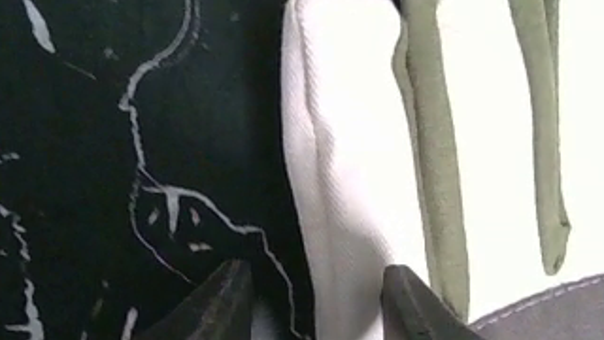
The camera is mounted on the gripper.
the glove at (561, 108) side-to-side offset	right 5.7 cm
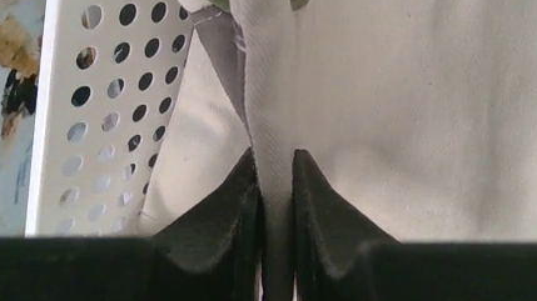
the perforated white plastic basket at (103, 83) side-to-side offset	left 6.3 cm
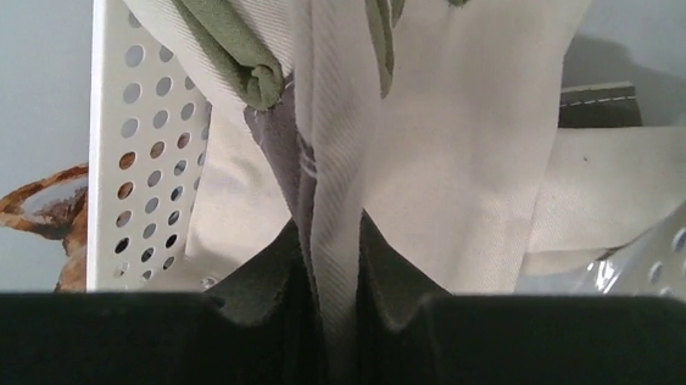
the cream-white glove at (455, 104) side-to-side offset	right 4.5 cm
